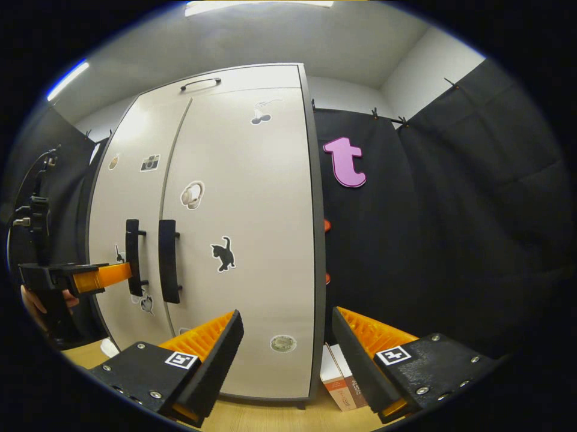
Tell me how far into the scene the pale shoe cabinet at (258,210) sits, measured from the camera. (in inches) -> The depth is 11.1 in.
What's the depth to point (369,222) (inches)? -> Point (369,222) sits about 29.6 in away.
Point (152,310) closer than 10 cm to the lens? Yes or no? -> No.
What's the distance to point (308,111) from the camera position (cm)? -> Around 32.2 cm.
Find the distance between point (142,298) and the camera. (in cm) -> I'd say 24.4 cm.
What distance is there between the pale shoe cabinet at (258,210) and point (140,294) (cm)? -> About 25.6 cm.
